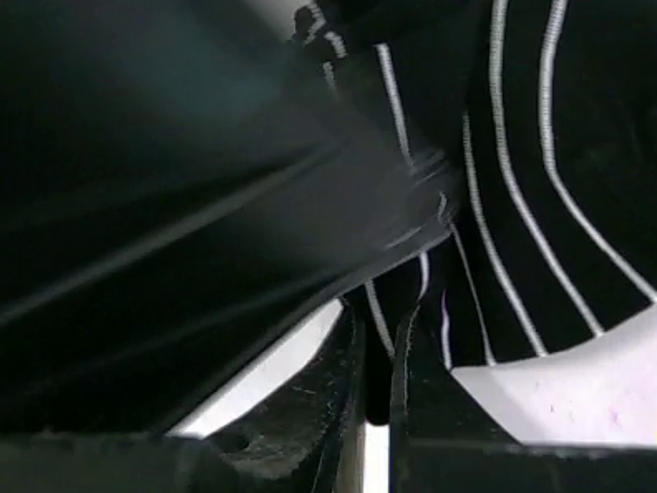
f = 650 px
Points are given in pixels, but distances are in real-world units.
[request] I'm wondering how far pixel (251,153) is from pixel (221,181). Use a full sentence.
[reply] Going straight from pixel (221,181) to pixel (251,153) covers 0.5 cm.
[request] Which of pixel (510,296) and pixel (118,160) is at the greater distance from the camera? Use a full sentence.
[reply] As for pixel (510,296) and pixel (118,160), the farther away is pixel (510,296).
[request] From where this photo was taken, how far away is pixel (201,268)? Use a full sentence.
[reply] The z-distance from the camera to pixel (201,268) is 8.5 cm.
